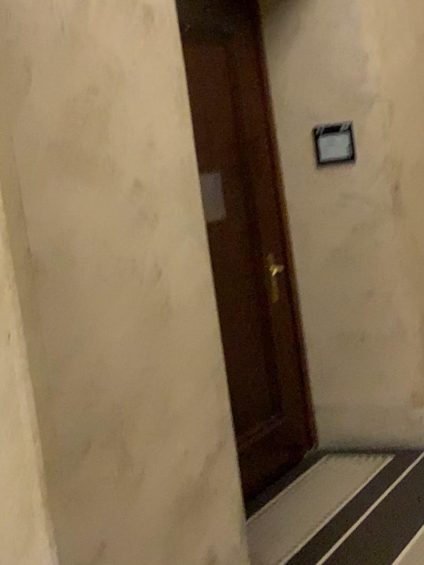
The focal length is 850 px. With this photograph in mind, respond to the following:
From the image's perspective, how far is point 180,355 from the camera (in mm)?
2637

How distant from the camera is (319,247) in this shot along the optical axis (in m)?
4.38

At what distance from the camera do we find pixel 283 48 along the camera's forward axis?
4.28 m

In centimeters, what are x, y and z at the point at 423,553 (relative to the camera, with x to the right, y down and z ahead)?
(78, 101, 315)

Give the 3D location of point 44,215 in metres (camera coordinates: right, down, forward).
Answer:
(-0.42, -0.17, 2.18)

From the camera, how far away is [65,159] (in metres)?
2.25

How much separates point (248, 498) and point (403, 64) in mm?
2351

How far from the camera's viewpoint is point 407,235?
430cm

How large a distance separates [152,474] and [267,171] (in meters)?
2.10

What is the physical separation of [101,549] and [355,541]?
1384 millimetres

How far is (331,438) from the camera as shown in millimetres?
4552

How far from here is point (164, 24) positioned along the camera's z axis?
8.66 ft

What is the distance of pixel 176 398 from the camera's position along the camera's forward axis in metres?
2.61

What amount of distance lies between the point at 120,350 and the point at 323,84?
2.31 metres

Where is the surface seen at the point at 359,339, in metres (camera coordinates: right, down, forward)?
(0.77, 0.29, 4.37)

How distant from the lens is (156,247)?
2.57m
